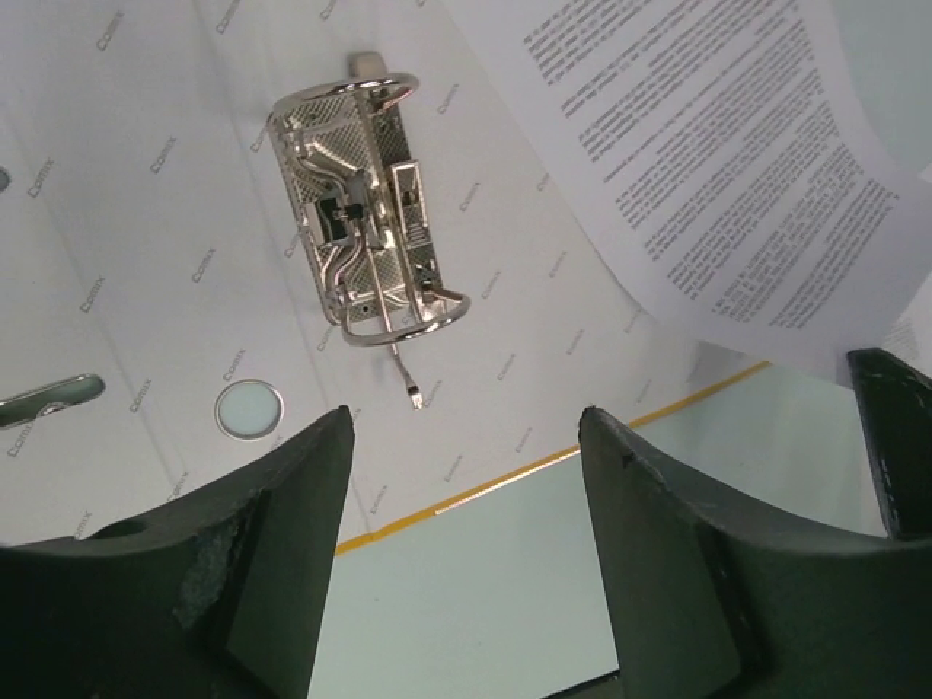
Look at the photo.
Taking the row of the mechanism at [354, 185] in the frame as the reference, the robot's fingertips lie below it.
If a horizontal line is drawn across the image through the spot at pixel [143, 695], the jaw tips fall above it.
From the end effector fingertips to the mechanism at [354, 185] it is 13.5 centimetres.
